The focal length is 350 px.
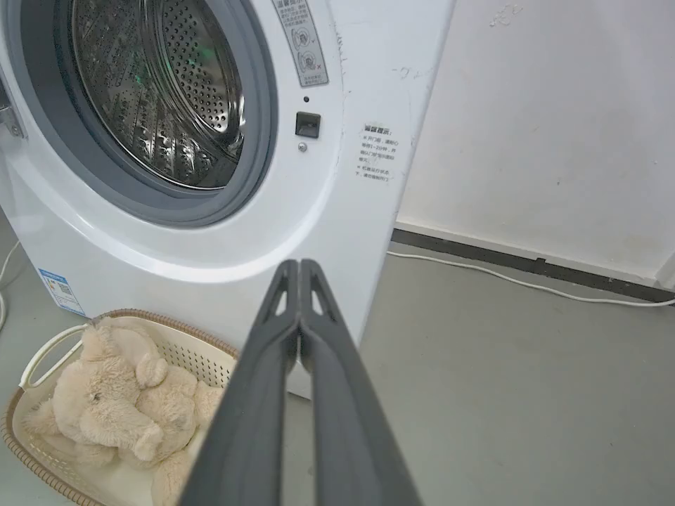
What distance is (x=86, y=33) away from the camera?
0.439 meters

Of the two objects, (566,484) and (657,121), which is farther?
(657,121)

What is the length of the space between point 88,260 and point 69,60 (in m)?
0.292

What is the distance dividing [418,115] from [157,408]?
1.599ft

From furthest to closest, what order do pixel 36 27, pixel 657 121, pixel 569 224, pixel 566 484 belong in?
pixel 569 224
pixel 657 121
pixel 566 484
pixel 36 27

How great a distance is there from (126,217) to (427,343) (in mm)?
622

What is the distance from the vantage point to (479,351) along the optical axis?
0.754 metres

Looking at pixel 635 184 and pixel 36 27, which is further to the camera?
pixel 635 184

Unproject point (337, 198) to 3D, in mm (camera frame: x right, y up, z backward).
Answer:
(-1, 55, -358)

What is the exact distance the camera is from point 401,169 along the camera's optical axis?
32.9 cm

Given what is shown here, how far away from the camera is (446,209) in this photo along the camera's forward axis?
90.3 cm

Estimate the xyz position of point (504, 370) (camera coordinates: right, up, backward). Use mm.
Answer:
(331, -236, -722)

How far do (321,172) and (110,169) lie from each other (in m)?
0.338

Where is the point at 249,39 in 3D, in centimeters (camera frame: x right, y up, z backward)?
(-7.9, 18.9, -31.1)

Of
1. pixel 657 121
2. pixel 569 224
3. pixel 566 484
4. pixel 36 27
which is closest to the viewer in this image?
pixel 36 27

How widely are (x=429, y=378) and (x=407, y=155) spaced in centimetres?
51.1

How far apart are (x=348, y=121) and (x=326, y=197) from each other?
77 mm

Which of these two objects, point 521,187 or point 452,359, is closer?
point 452,359

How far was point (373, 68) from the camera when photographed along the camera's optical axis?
11.40 inches

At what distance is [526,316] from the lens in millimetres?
844

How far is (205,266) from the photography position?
482 millimetres

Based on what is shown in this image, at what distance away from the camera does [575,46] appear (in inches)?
26.75

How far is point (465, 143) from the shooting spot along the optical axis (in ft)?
2.664
